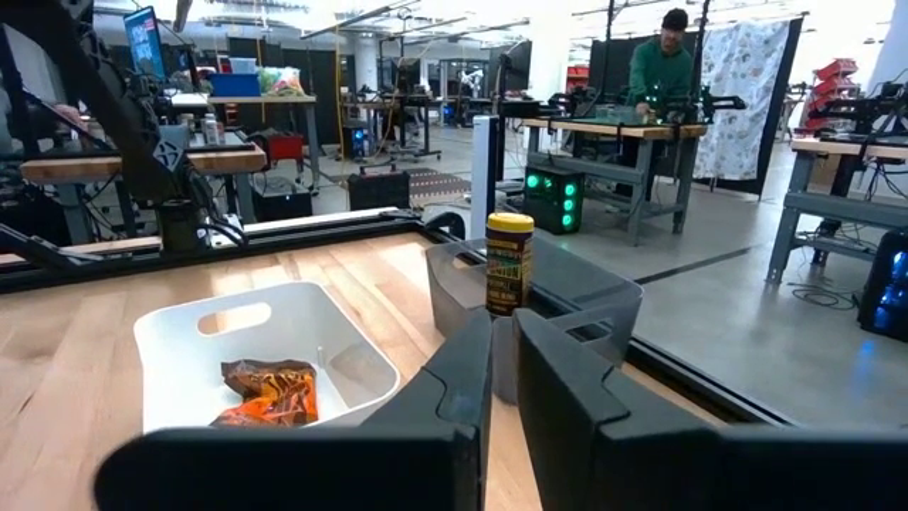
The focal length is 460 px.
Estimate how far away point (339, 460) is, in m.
0.033
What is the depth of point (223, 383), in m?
0.385
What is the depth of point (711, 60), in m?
4.302
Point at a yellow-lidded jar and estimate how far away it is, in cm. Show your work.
Pixel: (510, 263)
Endpoints: (487, 263), (530, 264)
Size in the image = √((530 - 487)² + (264 - 263)²) = 43 px
True size ≈ 4.8 cm
Depth = focal length × true size / size in the image = 460 × 4.8 / 43 = 51.3 cm
